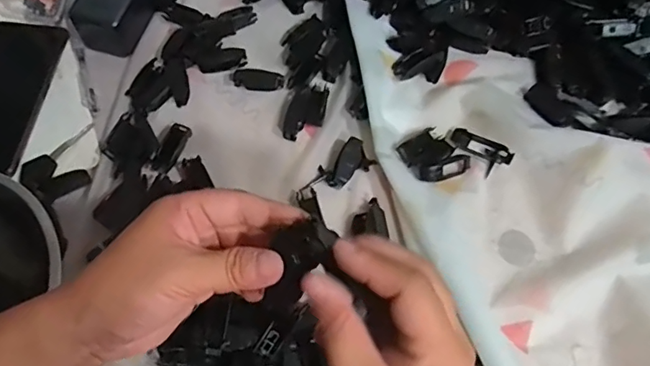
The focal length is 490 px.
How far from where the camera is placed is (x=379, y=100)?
18.13 inches

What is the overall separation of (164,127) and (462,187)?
28.2cm

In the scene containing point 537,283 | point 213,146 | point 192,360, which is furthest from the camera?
point 213,146

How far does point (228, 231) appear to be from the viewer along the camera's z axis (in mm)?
267

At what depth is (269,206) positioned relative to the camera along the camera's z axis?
0.255 metres

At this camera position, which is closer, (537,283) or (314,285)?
(314,285)

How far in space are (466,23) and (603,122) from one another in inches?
6.34

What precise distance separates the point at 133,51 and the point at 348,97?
227 millimetres

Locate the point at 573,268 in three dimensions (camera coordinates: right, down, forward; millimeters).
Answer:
(204, 70, 421)

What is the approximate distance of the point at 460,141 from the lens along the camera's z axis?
469 mm

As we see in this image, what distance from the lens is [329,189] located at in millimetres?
451

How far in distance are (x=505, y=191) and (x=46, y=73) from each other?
0.450m

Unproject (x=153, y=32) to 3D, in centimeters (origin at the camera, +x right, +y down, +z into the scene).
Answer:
(-17.9, -15.6, 49.9)

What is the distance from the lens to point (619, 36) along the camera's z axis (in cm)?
48.4

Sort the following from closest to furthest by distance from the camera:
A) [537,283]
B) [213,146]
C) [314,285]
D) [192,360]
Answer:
[314,285], [192,360], [537,283], [213,146]

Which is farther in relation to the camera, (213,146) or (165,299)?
(213,146)

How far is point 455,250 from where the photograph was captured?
1.357 feet

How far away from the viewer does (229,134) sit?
1.533 feet

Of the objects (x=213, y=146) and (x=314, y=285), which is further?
(x=213, y=146)

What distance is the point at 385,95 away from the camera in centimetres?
46.7

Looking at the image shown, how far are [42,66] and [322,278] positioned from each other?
1.294 ft

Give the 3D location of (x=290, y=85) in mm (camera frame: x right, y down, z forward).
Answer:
(-35, -97, 485)
